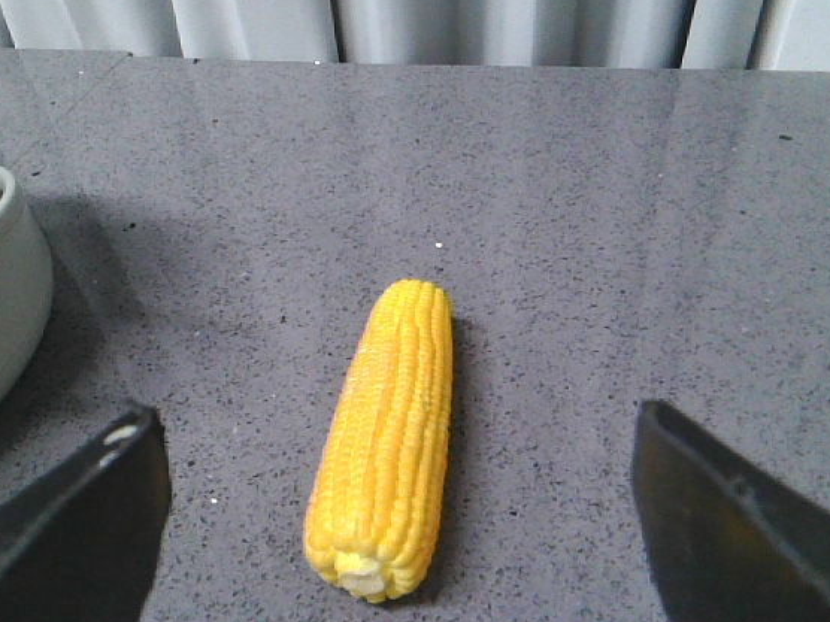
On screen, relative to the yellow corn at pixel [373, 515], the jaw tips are higher.
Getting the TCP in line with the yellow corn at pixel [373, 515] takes 1cm left and 11cm down.
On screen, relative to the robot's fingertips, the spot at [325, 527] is lower.
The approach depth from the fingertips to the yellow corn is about 12cm.
